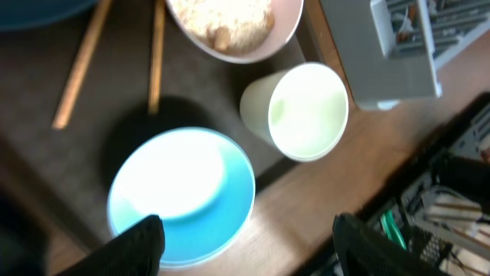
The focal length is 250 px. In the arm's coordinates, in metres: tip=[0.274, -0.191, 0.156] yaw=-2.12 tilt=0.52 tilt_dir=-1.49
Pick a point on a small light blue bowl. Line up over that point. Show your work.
Small light blue bowl: pixel (201, 231)
Where the gripper would land: (177, 150)
Gap right in the picture ≈ 0.018 m
Gap up in the picture ≈ -0.079 m
Picture right, in the arm's axes = (cos(yaw), sin(yaw)) = (cos(-2.12), sin(-2.12)) = (-0.522, -0.853)
Picture up, in the arm's axes = (-sin(yaw), cos(yaw)) = (0.853, -0.522)
Move = gap right × picture right + gap up × picture up = 0.018 × (-0.522, -0.853) + (-0.079) × (0.853, -0.522) = (-0.077, 0.026) m
Goal = tip + move = (0.274, -0.191) + (-0.077, 0.026) = (0.197, -0.165) m
Distance to move = √((-0.077)² + 0.026²) = 0.081 m
Lined up before the move (within 0.02 m)? 0.081 ≥ 0.02, so no
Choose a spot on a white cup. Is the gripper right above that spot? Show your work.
White cup: pixel (295, 102)
Where the gripper would land: (177, 150)
Gap right in the picture ≈ 0.117 m
Gap up in the picture ≈ 0.045 m
Picture right, in the arm's axes = (cos(yaw), sin(yaw)) = (cos(-2.12), sin(-2.12)) = (-0.522, -0.853)
Picture up, in the arm's axes = (-sin(yaw), cos(yaw)) = (0.853, -0.522)
Move = gap right × picture right + gap up × picture up = 0.117 × (-0.522, -0.853) + 0.045 × (0.853, -0.522) = (-0.023, -0.123) m
Goal = tip + move = (0.274, -0.191) + (-0.023, -0.123) = (0.251, -0.314) m
Distance to move = √((-0.023)² + (-0.123)²) = 0.125 m
Lined up (within 0.02 m)? 0.125 ≥ 0.02, so no
